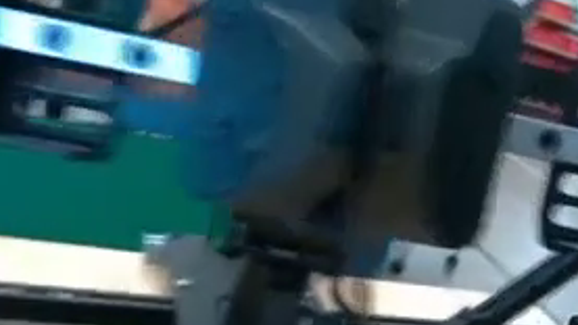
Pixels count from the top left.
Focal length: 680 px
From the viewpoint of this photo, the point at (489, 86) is 14.4 cm away.
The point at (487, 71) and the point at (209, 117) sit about 6.1 cm from each other.
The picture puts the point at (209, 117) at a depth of 15.3 cm.
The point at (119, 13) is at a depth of 18.1 cm.
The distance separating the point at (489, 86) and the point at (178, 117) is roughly 7.9 cm.
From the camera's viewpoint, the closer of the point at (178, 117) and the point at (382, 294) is the point at (178, 117).
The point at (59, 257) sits 59.6 cm from the camera.
